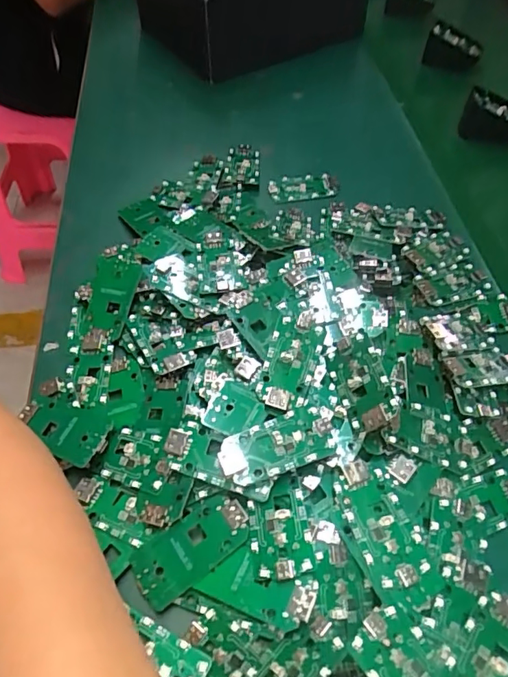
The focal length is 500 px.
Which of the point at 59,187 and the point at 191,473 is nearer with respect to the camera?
the point at 191,473

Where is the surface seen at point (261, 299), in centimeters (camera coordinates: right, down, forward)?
(0.5, -2.6, 33.4)

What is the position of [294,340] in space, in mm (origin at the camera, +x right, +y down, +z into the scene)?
(25, 1, 312)

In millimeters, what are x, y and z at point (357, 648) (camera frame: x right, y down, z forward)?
(46, 138, 223)

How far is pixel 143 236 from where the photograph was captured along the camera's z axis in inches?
15.86

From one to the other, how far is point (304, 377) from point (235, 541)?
99 millimetres

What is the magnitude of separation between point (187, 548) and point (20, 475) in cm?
9.4

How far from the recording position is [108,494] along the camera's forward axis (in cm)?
28.8

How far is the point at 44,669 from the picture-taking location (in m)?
0.16

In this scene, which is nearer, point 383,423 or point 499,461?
point 383,423

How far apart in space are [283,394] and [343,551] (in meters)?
0.09

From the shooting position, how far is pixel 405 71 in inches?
35.37

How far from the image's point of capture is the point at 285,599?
0.804 feet

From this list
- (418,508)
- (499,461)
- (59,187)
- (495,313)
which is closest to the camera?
(418,508)

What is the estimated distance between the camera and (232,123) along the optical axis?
23.32 inches

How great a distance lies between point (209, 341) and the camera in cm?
33.4

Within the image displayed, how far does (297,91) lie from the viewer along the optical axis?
23.25 inches

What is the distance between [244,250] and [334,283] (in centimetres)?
7.4

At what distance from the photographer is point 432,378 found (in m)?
0.31

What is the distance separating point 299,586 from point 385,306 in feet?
0.61

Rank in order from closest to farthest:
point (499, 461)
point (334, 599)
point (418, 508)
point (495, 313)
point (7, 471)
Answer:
point (7, 471) → point (334, 599) → point (418, 508) → point (499, 461) → point (495, 313)

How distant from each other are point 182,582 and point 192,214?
28.6cm

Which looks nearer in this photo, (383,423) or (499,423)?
(383,423)
